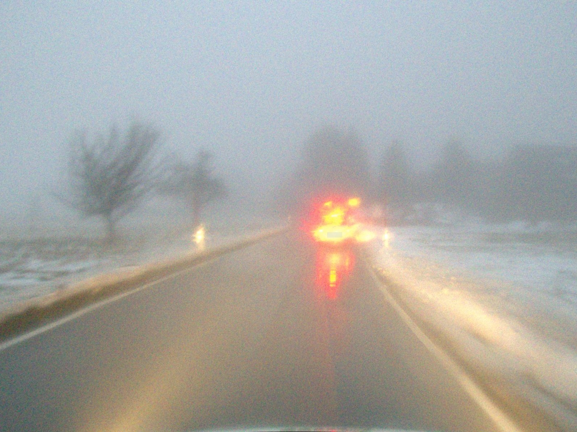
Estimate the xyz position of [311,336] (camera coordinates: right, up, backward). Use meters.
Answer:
(0.29, -1.43, -7.28)

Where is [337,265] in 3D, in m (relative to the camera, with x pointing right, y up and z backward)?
(2.22, -2.15, -26.48)

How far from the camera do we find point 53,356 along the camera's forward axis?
20.4 feet

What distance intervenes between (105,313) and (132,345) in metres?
2.13

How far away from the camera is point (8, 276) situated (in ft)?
52.4

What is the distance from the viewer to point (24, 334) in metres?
7.34

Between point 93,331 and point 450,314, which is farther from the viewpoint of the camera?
point 450,314

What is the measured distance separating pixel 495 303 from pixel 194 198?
13.5m

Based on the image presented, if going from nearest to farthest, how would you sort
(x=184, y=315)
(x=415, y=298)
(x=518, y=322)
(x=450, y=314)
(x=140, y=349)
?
(x=140, y=349) < (x=518, y=322) < (x=184, y=315) < (x=450, y=314) < (x=415, y=298)

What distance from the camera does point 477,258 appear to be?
1924 cm

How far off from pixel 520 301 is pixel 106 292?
7313 millimetres

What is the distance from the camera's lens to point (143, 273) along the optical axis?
1372 centimetres

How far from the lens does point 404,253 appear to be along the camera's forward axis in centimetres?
1962

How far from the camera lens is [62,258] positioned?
21502 millimetres

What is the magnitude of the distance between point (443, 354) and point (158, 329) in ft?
11.8

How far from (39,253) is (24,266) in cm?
652

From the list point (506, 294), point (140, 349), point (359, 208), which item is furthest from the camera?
point (359, 208)

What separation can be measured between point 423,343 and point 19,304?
5.86 metres

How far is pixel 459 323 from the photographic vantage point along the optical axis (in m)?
8.75

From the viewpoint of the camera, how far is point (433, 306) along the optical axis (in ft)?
33.9

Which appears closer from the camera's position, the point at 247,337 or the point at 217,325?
the point at 247,337

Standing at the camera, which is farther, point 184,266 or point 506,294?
point 184,266

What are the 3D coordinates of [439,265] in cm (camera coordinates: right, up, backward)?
(411, -130, -1586)
